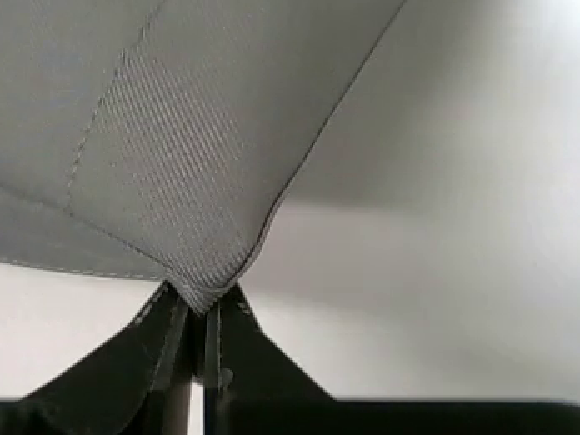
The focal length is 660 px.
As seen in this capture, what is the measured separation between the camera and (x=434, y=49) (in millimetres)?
282

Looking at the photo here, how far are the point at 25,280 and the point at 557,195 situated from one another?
0.911ft

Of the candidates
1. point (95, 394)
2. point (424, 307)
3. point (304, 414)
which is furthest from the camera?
point (424, 307)

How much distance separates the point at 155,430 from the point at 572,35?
0.813ft

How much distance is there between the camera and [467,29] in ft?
0.91

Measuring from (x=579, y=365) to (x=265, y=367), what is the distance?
23.4 cm

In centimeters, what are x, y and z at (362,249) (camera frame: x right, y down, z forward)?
(3.3, 1.5, 30.6)

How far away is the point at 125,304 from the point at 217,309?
236 millimetres

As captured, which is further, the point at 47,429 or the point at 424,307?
the point at 424,307

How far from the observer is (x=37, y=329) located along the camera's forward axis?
364mm

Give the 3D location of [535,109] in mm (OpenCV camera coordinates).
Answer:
(100, -44, 277)

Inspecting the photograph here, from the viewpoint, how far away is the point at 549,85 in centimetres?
27.4

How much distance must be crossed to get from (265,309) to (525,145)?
0.14 meters

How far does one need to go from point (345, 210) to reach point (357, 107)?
4.7 centimetres

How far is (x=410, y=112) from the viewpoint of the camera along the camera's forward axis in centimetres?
28.9

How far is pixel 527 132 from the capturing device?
0.28 m

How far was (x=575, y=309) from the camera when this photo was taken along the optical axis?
28.4cm

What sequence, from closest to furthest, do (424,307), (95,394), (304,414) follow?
(304,414)
(95,394)
(424,307)

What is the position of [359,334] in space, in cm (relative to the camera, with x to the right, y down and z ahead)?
(3.2, 5.5, 31.2)

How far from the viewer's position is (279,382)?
0.09 meters

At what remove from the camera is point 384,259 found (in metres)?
0.30

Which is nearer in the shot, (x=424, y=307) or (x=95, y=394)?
(x=95, y=394)
